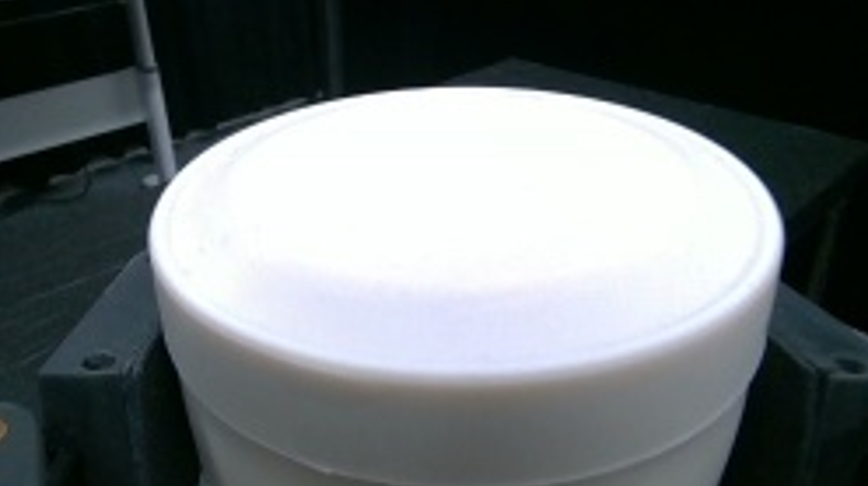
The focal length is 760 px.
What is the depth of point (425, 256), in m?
0.068
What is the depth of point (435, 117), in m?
0.093
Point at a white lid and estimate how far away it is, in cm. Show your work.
Location: (467, 263)
Edge pixels: (159, 286), (771, 286)
Span in the image = 771 - 159 = 612 px
Actual span ≈ 5.3 cm
Depth = focal length · actual span / span in the image = 760 · 5.3 / 612 = 6.6 cm
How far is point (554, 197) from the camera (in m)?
0.076
